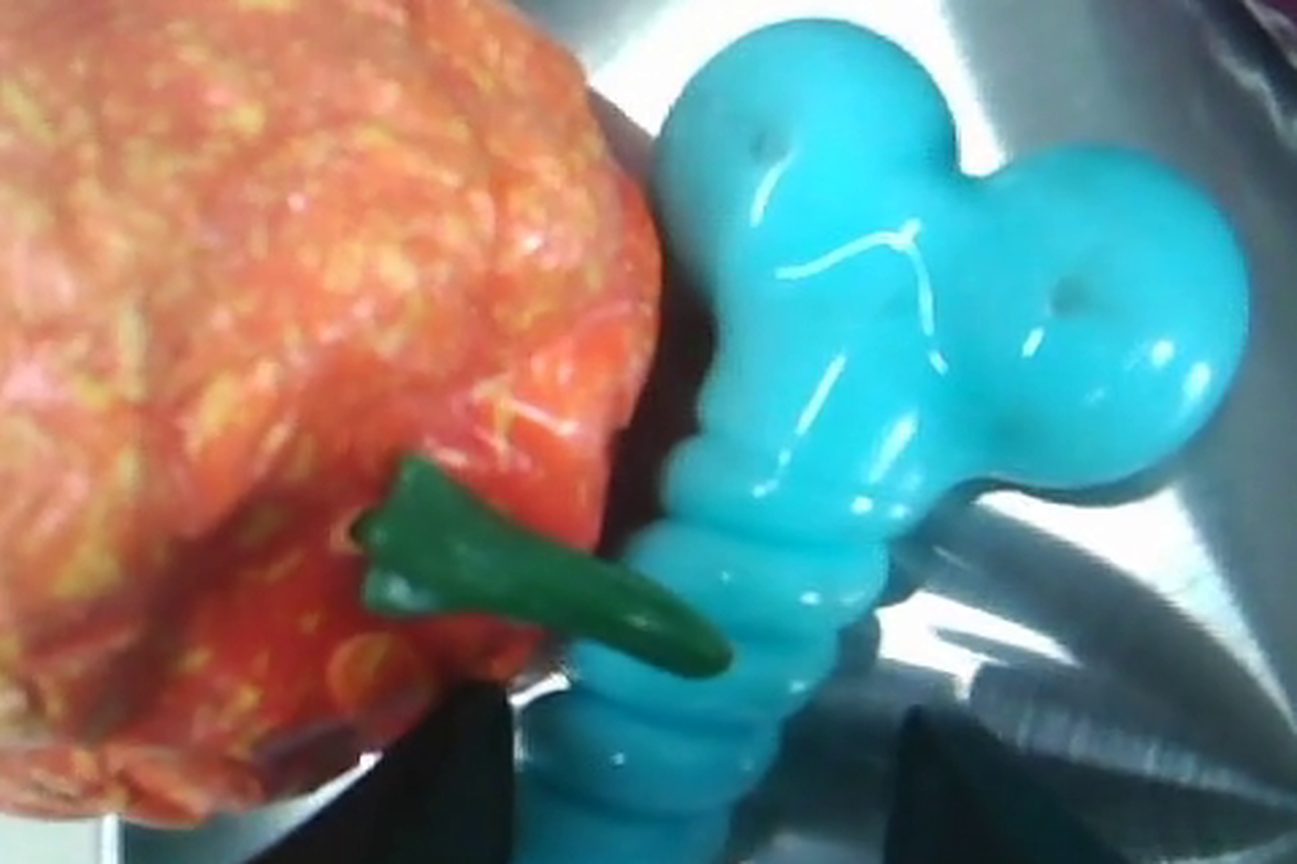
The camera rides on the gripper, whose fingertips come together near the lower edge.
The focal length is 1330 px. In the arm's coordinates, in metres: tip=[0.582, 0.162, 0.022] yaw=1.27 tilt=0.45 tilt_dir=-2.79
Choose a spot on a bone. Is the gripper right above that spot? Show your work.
Bone: at (756, 564)
Going straight down, the gripper lands at: (691, 833)
Offset right in the picture ~ 0.007 m
Offset up in the picture ~ 0.025 m
Picture right, in the arm's axes = (cos(yaw), sin(yaw)) = (cos(1.27), sin(1.27)) = (0.296, 0.955)
Picture up, in the arm's axes = (-sin(yaw), cos(yaw)) = (-0.955, 0.296)
Move = offset right * picture right + offset up * picture up = 0.007 * (0.296, 0.955) + 0.025 * (-0.955, 0.296) = (-0.022, 0.014) m
New position = tip + move = (0.582, 0.162) + (-0.022, 0.014) = (0.560, 0.176) m
Distance to move = sqrt((-0.022)**2 + 0.014**2) = 0.026 m
Lined up (within 0.02 m)? 0.026 >= 0.02, so no
